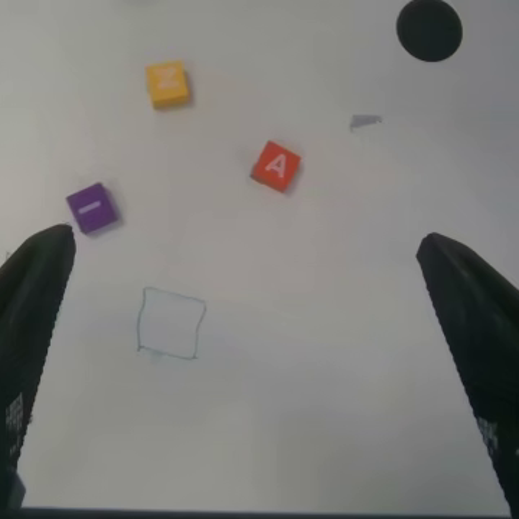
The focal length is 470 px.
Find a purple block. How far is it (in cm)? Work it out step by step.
Pixel: (90, 202)
Endpoints: (83, 188), (101, 226)
Size in pixels = sqrt((101 - 83)^2 + (226 - 188)^2) = 42 px
Physical size ≈ 3.2 cm
Depth = focal length * physical size / size in pixels = 470 * 3.2 / 42 = 35.8 cm
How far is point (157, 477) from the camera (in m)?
0.36
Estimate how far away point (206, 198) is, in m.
0.38
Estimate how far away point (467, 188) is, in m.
0.40
